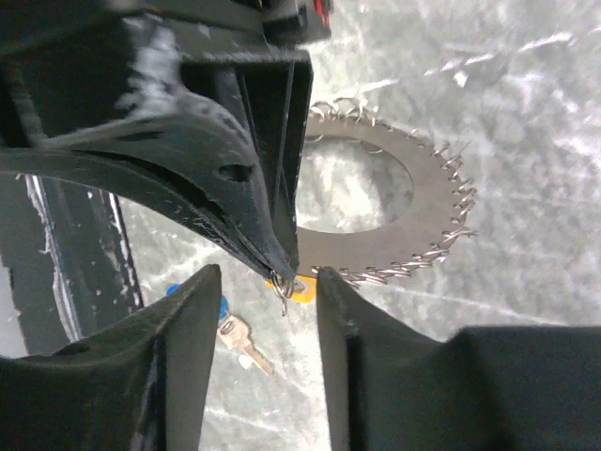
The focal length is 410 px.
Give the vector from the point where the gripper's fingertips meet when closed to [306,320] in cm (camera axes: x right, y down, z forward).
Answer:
(1.6, 5.0, 14.3)

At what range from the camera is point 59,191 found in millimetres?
313

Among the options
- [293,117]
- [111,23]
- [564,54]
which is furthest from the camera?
[564,54]

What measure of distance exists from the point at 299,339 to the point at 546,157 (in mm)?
200

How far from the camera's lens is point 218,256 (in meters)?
0.30

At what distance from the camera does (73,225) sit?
31.5 centimetres

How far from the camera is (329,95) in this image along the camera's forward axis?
271 mm

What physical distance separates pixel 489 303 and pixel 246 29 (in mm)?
250

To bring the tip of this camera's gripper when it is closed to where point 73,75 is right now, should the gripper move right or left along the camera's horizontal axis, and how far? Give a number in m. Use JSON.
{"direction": "left", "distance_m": 0.017}

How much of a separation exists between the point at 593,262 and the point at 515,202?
5.9 cm

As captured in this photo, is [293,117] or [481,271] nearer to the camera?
[293,117]

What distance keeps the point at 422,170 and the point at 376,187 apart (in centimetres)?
4.5

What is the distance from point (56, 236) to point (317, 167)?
8.53 inches

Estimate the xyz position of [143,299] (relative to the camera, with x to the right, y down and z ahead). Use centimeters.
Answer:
(-12.3, 5.8, 31.3)

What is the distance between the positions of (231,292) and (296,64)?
0.21m

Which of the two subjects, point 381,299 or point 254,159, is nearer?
point 254,159

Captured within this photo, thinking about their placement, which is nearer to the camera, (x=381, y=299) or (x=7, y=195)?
(x=381, y=299)

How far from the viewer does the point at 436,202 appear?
0.21 m

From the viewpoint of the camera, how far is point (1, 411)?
1.58 inches

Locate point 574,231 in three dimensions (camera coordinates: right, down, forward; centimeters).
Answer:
(16.8, 0.4, 25.5)

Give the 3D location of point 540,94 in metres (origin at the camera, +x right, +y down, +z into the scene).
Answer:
(0.144, -0.079, 0.249)

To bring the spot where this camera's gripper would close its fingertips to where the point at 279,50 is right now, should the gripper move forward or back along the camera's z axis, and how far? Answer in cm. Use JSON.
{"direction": "back", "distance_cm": 5.2}

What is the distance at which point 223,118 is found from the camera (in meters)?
0.06

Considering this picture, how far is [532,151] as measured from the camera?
9.99 inches

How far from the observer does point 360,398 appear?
72 mm

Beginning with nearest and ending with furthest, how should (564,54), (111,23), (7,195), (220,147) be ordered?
1. (111,23)
2. (220,147)
3. (564,54)
4. (7,195)

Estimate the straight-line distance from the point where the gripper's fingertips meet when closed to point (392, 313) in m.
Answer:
0.16
